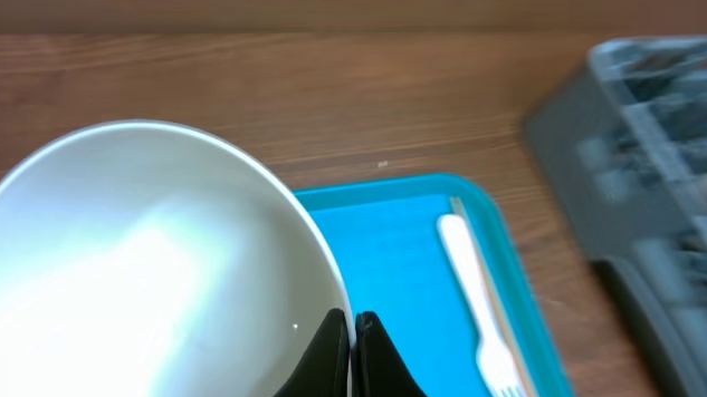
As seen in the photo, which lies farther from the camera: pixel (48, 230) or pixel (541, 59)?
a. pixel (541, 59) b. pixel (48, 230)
a.
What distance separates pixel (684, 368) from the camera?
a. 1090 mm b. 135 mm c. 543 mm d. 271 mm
d.
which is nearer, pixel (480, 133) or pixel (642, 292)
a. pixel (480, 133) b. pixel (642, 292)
b.
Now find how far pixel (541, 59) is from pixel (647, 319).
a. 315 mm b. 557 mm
a.
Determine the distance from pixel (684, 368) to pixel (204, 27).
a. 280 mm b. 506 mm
b.
